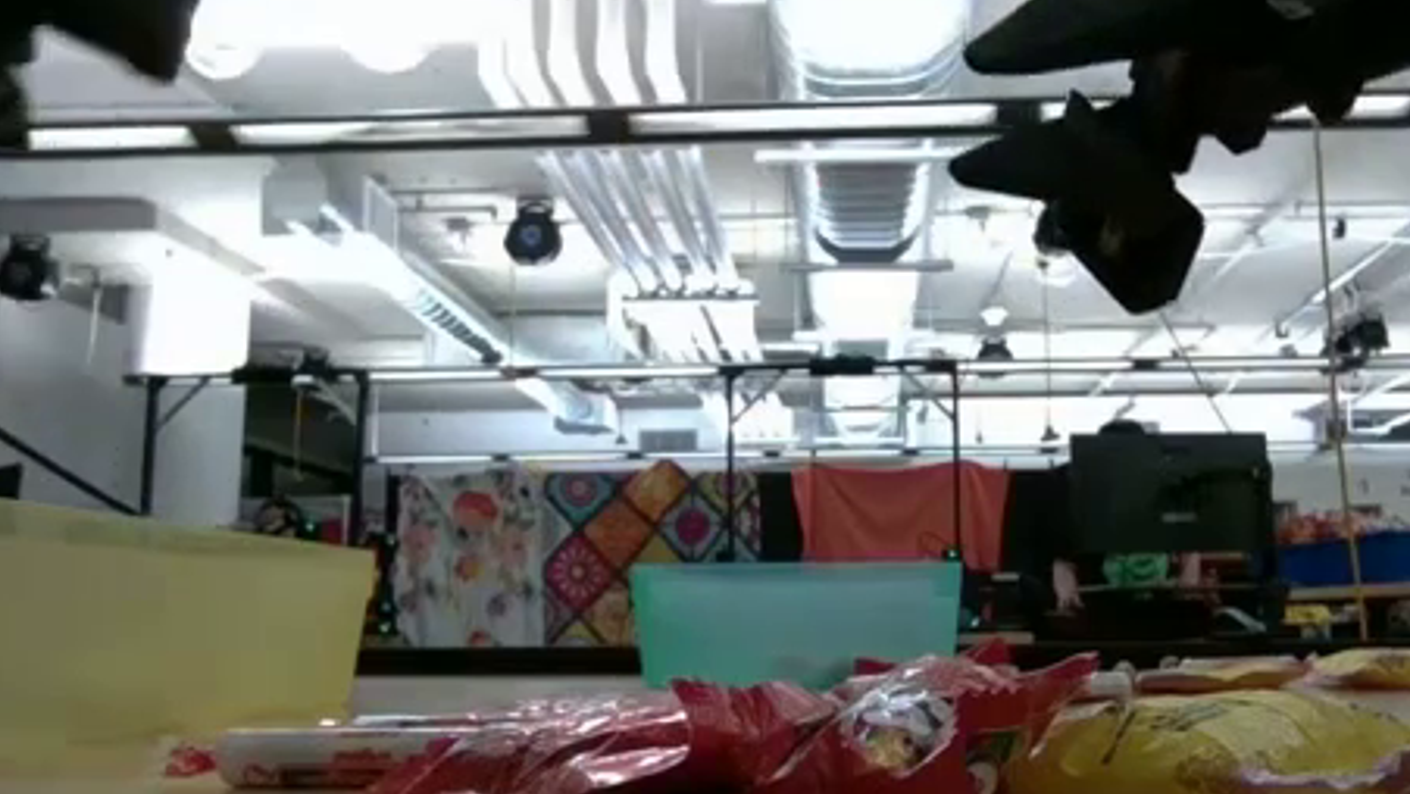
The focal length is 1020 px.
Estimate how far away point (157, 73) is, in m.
0.38
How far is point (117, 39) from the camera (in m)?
0.36
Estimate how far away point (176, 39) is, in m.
0.35
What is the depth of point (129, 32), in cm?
35.6
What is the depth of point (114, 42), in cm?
36.5
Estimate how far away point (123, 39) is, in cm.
36.2
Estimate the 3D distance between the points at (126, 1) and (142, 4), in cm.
0.4
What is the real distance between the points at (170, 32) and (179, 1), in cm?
1.2
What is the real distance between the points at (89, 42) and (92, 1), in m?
0.04
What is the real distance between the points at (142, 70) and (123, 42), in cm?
1.6
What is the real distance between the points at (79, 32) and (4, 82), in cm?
5.1
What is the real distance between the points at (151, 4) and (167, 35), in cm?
1.0
